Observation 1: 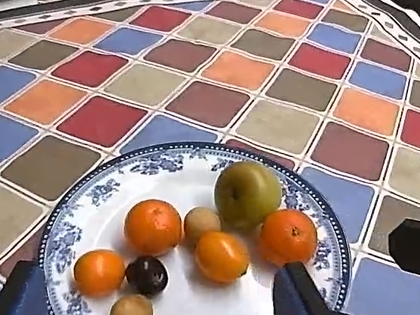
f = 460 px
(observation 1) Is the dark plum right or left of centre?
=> left
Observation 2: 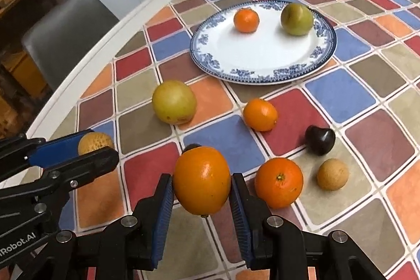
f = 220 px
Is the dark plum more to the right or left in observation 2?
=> right
